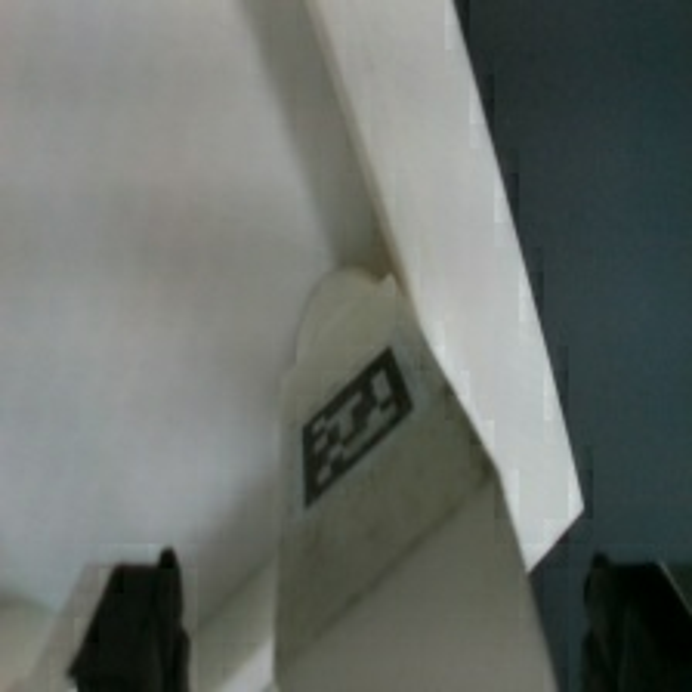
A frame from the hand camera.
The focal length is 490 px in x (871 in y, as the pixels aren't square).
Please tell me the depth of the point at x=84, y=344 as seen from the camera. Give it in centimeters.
13.7 centimeters
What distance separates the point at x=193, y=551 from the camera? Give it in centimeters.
15.0 centimeters
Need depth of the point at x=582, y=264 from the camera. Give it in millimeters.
157 millimeters
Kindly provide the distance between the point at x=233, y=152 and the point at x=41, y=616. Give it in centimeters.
9.5 centimeters
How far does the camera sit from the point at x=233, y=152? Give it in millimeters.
135 millimeters
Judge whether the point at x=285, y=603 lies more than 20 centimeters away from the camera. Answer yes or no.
no
